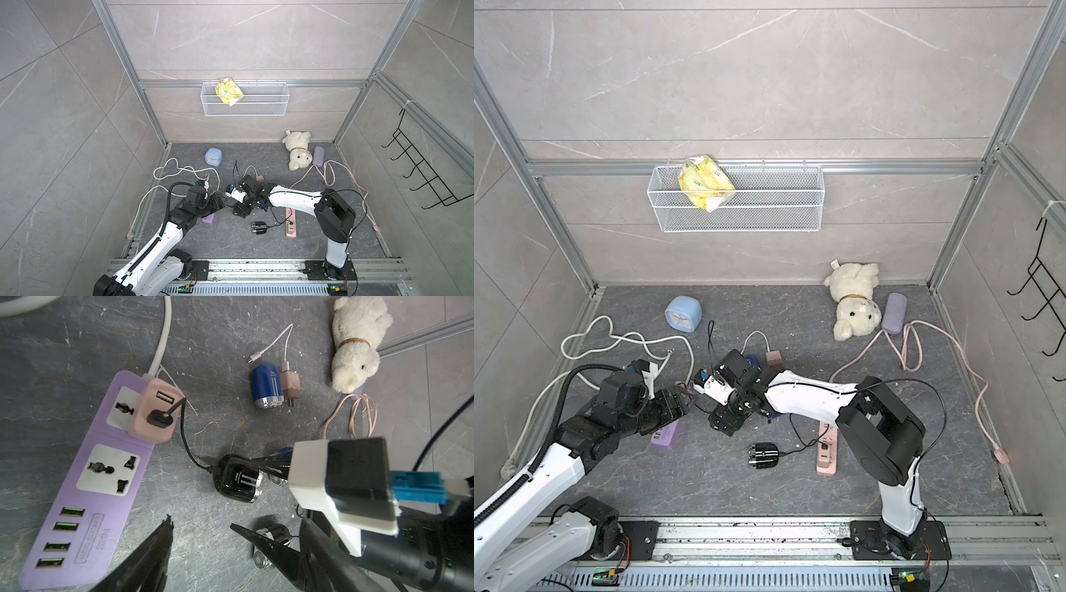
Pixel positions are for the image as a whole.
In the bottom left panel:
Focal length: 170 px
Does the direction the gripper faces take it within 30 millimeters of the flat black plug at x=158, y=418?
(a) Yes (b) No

(b) No

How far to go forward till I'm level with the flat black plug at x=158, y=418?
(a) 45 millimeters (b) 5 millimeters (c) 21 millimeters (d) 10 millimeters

(a) 45 millimeters

